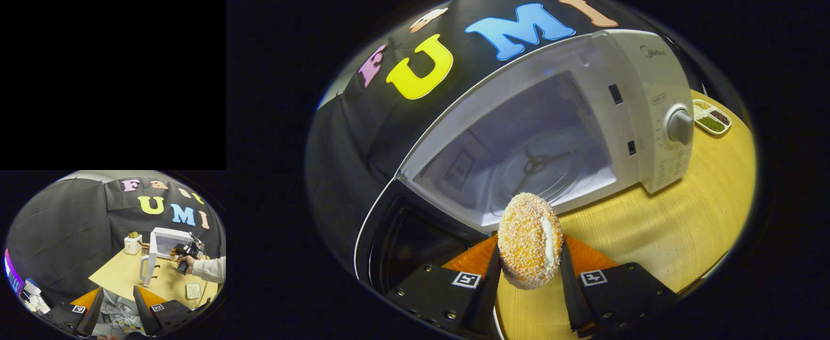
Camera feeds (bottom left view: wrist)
Measured in 3D, the distance from the spot at 146,309 to the spot at 117,244 is 124 cm.
By my estimate, the spot at 121,264 is 66 cm from the camera.
Between the spot at 121,264 and the spot at 171,300, the distance is 52 cm.
From the spot at 60,260 to the spot at 125,235 it is 96 cm.
